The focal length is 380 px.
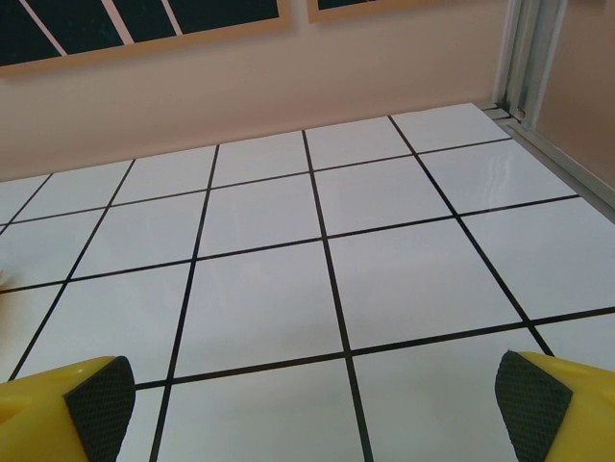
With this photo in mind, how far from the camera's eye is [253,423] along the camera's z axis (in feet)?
0.61

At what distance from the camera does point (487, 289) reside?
0.23 meters

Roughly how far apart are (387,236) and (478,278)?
0.227ft

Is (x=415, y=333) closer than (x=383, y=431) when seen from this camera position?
No

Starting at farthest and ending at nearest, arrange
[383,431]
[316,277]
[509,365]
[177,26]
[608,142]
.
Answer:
1. [177,26]
2. [608,142]
3. [316,277]
4. [383,431]
5. [509,365]

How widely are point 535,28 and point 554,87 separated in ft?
0.21

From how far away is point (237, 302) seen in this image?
24.9 centimetres

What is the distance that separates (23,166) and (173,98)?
21.2 cm

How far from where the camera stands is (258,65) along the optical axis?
0.43 meters

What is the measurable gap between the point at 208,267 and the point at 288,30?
28.2cm

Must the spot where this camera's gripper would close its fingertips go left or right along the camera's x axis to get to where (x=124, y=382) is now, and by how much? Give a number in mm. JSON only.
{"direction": "left", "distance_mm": 46}

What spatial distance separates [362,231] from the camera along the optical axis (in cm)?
28.8

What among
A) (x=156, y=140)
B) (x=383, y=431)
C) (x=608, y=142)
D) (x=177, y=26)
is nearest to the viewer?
(x=383, y=431)

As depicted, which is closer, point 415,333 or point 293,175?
point 415,333

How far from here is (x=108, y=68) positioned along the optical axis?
41.4 cm

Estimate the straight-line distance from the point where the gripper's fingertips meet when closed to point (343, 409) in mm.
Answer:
107

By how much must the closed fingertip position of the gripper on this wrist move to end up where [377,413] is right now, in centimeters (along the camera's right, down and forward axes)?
(3.2, 5.1, 8.9)

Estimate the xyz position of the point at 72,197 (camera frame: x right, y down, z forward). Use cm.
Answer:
(-24.3, -3.9, 39.0)

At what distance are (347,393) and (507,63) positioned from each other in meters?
0.43

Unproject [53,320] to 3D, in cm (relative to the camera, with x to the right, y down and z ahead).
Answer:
(-17.4, 5.9, 25.8)

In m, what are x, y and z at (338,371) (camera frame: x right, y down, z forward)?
(0.017, 0.072, 0.202)

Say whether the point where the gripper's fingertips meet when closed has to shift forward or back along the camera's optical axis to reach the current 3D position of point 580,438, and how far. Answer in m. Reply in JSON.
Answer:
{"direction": "back", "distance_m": 0.027}

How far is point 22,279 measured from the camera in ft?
0.98

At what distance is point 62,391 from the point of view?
0.07 m

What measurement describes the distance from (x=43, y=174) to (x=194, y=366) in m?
0.40

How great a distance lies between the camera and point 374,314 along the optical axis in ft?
0.74

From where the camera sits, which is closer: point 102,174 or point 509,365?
point 509,365
